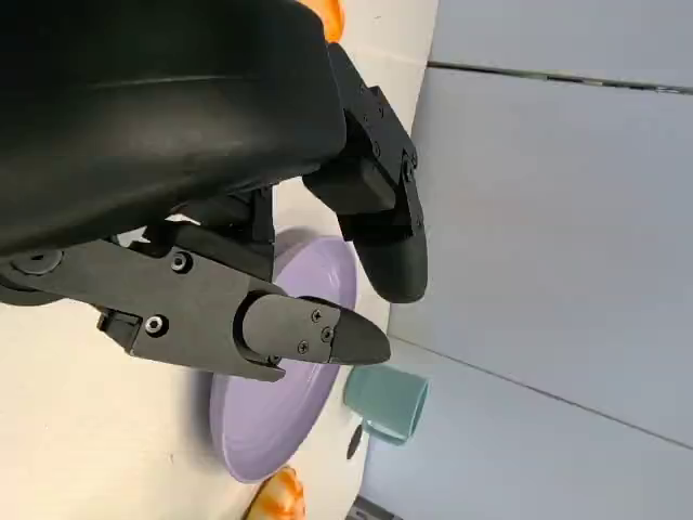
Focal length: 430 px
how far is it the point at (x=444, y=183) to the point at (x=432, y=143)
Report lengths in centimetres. About 5.3 centimeters
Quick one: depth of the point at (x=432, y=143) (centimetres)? About 53.5 centimeters
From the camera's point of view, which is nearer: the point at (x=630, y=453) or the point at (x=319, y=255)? The point at (x=319, y=255)
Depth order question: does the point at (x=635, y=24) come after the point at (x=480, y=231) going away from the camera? No
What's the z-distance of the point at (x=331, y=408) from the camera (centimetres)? About 52.8 centimeters
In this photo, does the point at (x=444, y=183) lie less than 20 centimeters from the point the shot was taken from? No
